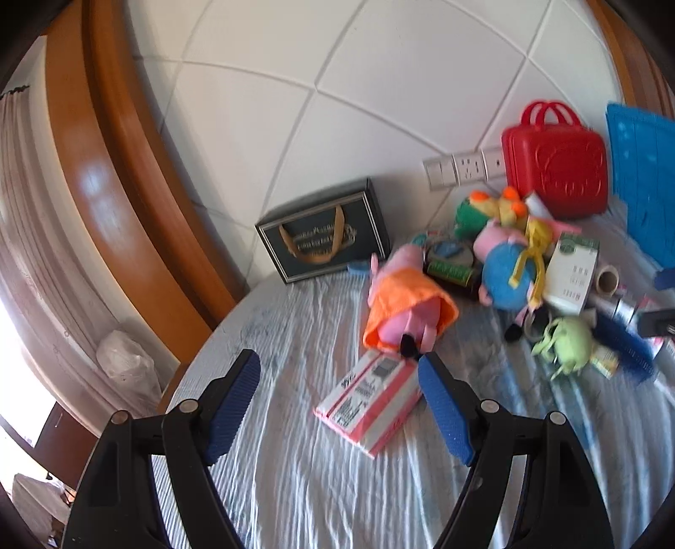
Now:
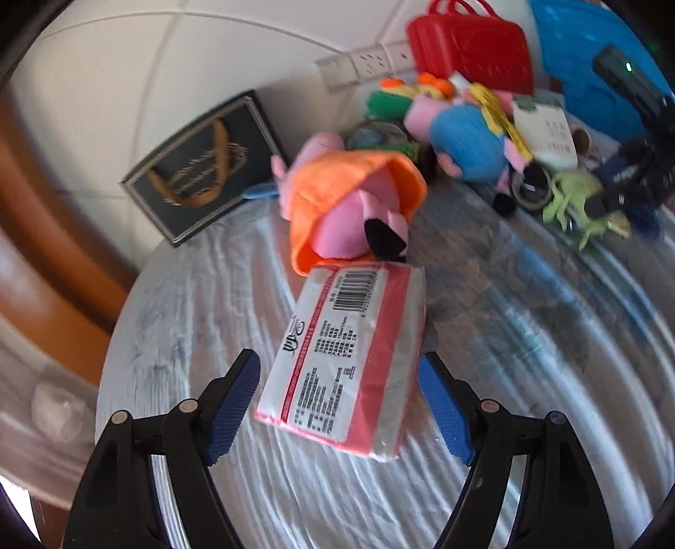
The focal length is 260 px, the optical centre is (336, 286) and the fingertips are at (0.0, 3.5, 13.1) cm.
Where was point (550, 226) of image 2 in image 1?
[538, 357]
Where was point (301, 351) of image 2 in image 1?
[348, 387]
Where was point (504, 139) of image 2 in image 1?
[529, 283]
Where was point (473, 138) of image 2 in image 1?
[505, 280]
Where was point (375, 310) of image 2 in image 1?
[389, 381]
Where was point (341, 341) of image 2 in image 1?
[368, 389]
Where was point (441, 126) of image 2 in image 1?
[489, 263]
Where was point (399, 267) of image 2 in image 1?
[412, 363]
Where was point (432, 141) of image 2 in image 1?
[483, 270]
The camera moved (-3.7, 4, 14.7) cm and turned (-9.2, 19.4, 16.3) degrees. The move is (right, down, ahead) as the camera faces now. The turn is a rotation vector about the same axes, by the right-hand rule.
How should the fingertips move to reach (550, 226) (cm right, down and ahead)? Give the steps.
Match in image 1: (538, 357)
Lens distortion: large, but it mostly cancels out here
With the camera's turn undone = (538, 357) rotated by (9.2, -19.4, -16.3) degrees = (426, 268)
Shift in x = 426 - 550 = -124 px
Pixels from centre = 426 - 336 = 90 px
Depth = (focal length * move right - pixels from centre * move ahead) / shift = (260 * (-3.7) - 90 * 14.7) / (-124) = (-962 - 1323) / (-124) = -2285 / (-124) = 18.4 cm
Right of the camera ≈ 20.9 cm
Down from the camera ≈ -5.8 cm
Offset = (right, down, depth) - fingertips = (20.9, -5.8, 18.4) - (0.0, 3.5, 13.1) = (20.9, -9.3, 5.3) cm
Is that point where the fingertips would close? no
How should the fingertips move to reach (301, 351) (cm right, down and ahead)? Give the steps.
Match in image 1: (348, 387)
Lens distortion: too large to triangulate
Depth ≈ 14.3 cm
Right of the camera = (x - centre x) * depth / focal length = (301 - 336) * 14.3 / 260 = -1.9 cm
Down from the camera = (y - centre y) * depth / focal length = (351 - 286) * 14.3 / 260 = 3.6 cm
Offset = (right, down, depth) - fingertips = (-1.9, 3.6, 14.3) - (0.0, 3.5, 13.1) = (-1.9, 0.1, 1.2) cm
Is that point where the fingertips would close? maybe
